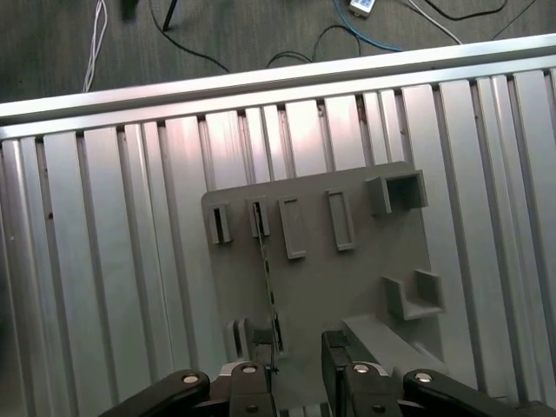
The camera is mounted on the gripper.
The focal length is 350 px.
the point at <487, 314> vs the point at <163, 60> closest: point at <487, 314>
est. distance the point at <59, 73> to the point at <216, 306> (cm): 122.2
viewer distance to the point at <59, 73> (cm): 116.5
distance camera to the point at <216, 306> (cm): 33.0
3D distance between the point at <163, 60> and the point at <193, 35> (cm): 13.3
